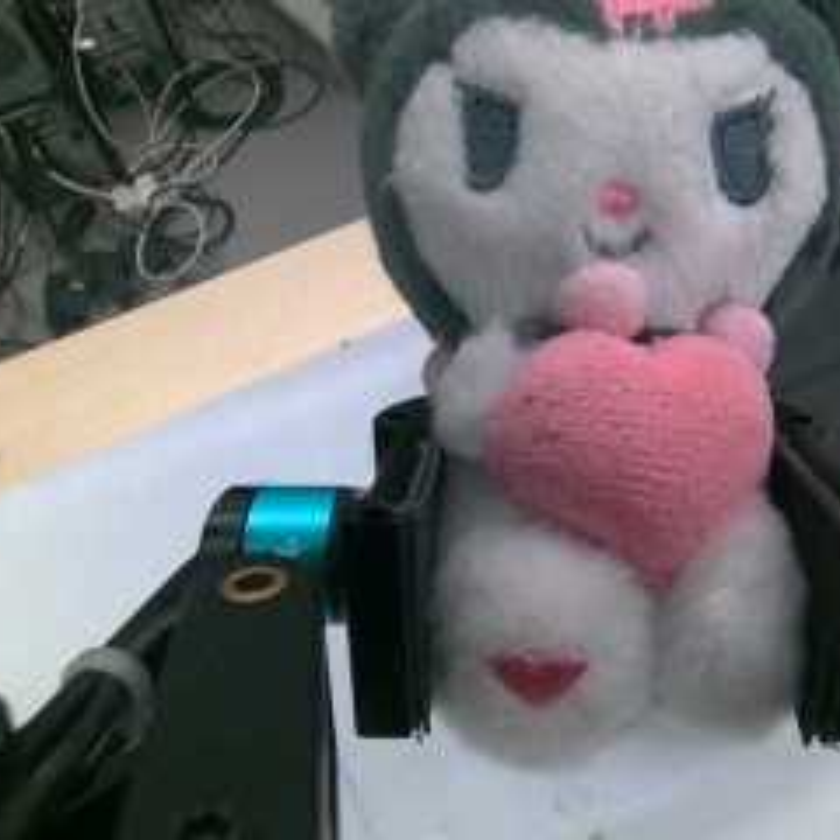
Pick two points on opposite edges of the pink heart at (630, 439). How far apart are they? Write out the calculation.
Physical span: about 2.3 cm
Edges: (573, 534), (694, 334)
Span in pixels = sqrt((694 - 573)^2 + (534 - 334)^2) = 234 px
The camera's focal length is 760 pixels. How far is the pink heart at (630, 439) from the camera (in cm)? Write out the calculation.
Distance = focal length * physical span / span in pixels = 760 * 2.3 / 234 = 7.5 cm
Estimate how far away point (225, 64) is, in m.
1.426
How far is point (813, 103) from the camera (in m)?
0.069
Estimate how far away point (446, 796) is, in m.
0.235
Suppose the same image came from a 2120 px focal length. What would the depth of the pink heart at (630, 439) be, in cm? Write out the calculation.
Distance = focal length * physical span / span in pixels = 2120 * 2.3 / 234 = 20.8 cm
